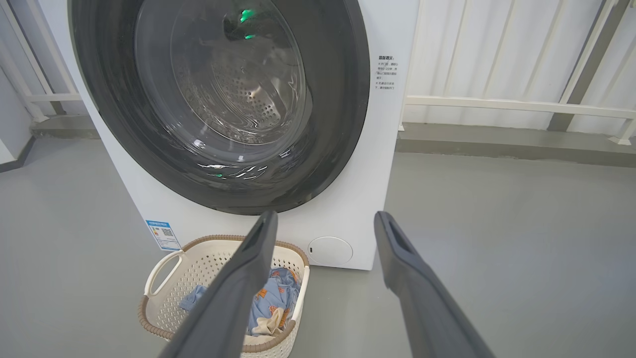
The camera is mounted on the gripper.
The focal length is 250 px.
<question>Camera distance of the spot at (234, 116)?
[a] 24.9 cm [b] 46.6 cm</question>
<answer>b</answer>
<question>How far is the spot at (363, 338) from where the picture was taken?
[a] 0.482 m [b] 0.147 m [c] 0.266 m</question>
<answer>a</answer>
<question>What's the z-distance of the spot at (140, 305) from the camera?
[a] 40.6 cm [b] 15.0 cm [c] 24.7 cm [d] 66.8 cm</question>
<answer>a</answer>
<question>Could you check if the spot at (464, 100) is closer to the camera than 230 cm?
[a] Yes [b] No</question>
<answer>a</answer>
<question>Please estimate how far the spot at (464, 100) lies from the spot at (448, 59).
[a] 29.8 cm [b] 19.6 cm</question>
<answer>b</answer>
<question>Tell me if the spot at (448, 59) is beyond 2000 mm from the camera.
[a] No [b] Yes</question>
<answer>a</answer>
